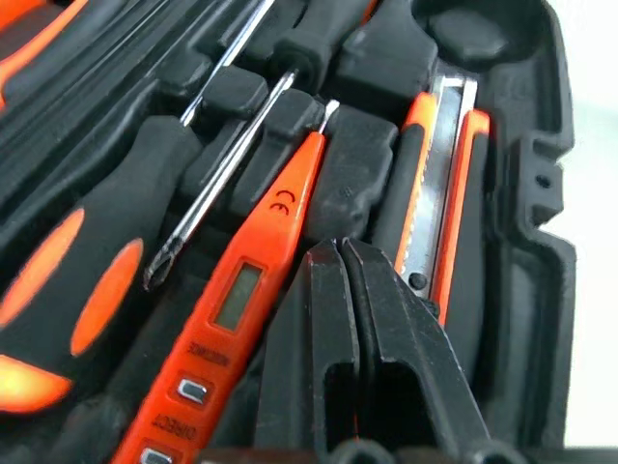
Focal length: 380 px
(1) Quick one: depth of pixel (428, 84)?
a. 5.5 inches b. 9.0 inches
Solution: a.
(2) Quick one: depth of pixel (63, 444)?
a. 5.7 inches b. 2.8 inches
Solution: b.
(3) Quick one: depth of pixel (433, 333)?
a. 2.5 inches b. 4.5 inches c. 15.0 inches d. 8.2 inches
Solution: a.
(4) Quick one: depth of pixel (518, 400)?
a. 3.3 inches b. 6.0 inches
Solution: a.
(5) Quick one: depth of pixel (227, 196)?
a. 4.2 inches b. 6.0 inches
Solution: a.
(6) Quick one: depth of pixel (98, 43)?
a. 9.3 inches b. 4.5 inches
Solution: b.
